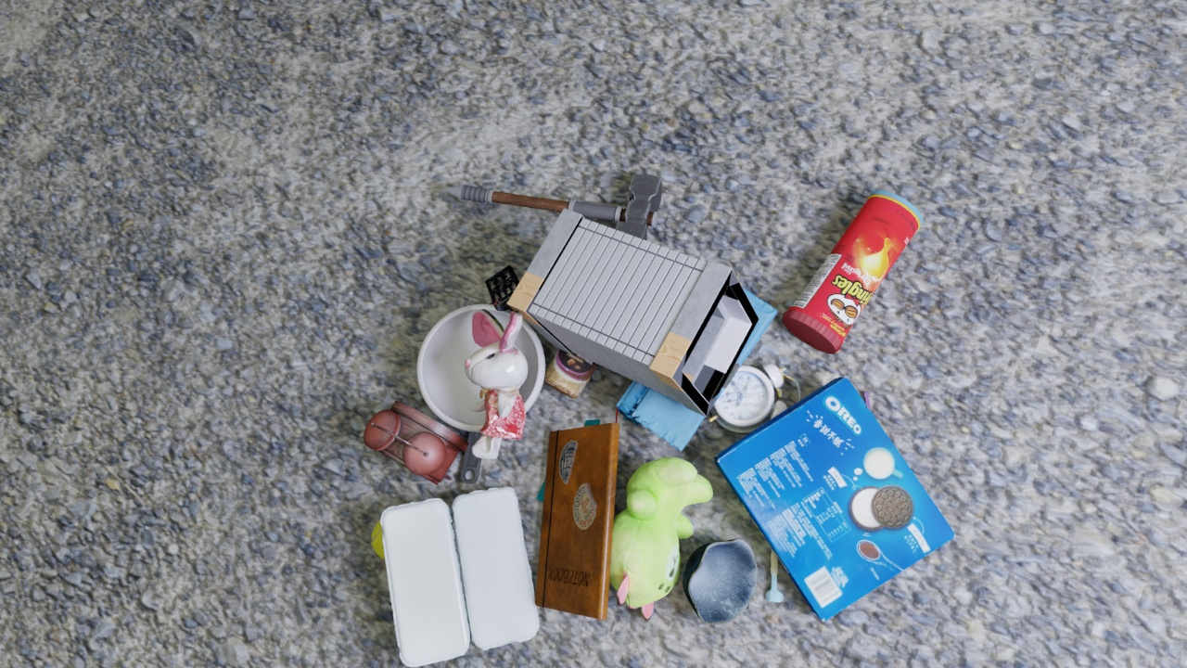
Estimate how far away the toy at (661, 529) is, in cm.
107.8
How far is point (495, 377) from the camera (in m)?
1.05
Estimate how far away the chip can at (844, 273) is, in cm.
113.7
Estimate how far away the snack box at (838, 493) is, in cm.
106.7
